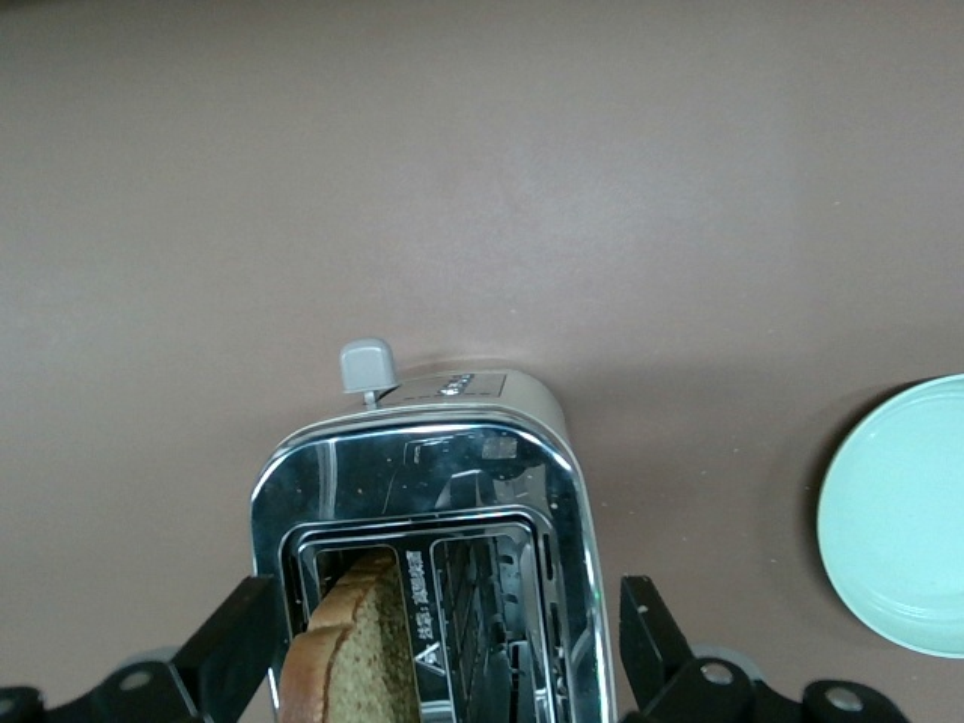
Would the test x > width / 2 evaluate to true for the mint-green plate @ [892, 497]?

yes

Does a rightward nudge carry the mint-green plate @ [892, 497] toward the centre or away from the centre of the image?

away from the centre

